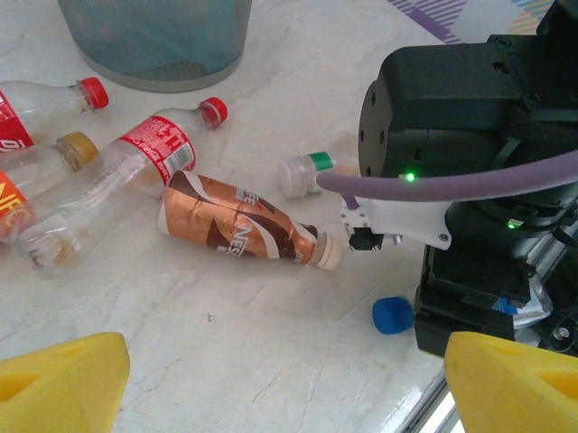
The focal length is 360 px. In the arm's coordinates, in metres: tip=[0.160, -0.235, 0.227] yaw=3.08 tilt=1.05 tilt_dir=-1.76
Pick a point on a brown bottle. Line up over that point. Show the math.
Brown bottle: at (239, 230)
Spot straight below the gripper: (226, 416)
Error right in the picture ≈ -0.004 m
Error up in the picture ≈ 0.129 m
Picture right, in the arm's axes = (cos(yaw), sin(yaw)) = (cos(3.08), sin(3.08)) = (-0.998, 0.062)
Picture up, in the arm's axes = (-sin(yaw), cos(yaw)) = (-0.062, -0.998)
Move = error right × picture right + error up × picture up = -0.004 × (-0.998, 0.062) + 0.129 × (-0.062, -0.998) = (-0.004, -0.129) m
Target = tip + move = (0.160, -0.235) + (-0.004, -0.129) = (0.156, -0.364) m
Length of the move = √((-0.004)² + (-0.129)²) = 0.129 m
Lined up already (within 0.02 m)? 0.129 ≥ 0.02, so no
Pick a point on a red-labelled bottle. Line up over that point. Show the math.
Red-labelled bottle: at (135, 171)
Spot straight below the gripper: (226, 416)
Error right in the picture ≈ -0.095 m
Error up in the picture ≈ 0.179 m
Picture right, in the arm's axes = (cos(yaw), sin(yaw)) = (cos(3.08), sin(3.08)) = (-0.998, 0.062)
Picture up, in the arm's axes = (-sin(yaw), cos(yaw)) = (-0.062, -0.998)
Move = error right × picture right + error up × picture up = -0.095 × (-0.998, 0.062) + 0.179 × (-0.062, -0.998) = (0.084, -0.185) m
Target = tip + move = (0.160, -0.235) + (0.084, -0.185) = (0.244, -0.420) m
Length of the move = √(0.084² + (-0.185)²) = 0.203 m
Lined up already (within 0.02 m)? 0.203 ≥ 0.02, so no
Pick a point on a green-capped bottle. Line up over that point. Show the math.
Green-capped bottle: at (302, 173)
Spot straight below the gripper: (226, 416)
Error right in the picture ≈ 0.054 m
Error up in the picture ≈ 0.207 m
Picture right, in the arm's axes = (cos(yaw), sin(yaw)) = (cos(3.08), sin(3.08)) = (-0.998, 0.062)
Picture up, in the arm's axes = (-sin(yaw), cos(yaw)) = (-0.062, -0.998)
Move = error right × picture right + error up × picture up = 0.054 × (-0.998, 0.062) + 0.207 × (-0.062, -0.998) = (-0.067, -0.203) m
Target = tip + move = (0.160, -0.235) + (-0.067, -0.203) = (0.093, -0.438) m
Length of the move = √((-0.067)² + (-0.203)²) = 0.214 m
Lined up already (within 0.02 m)? 0.214 ≥ 0.02, so no
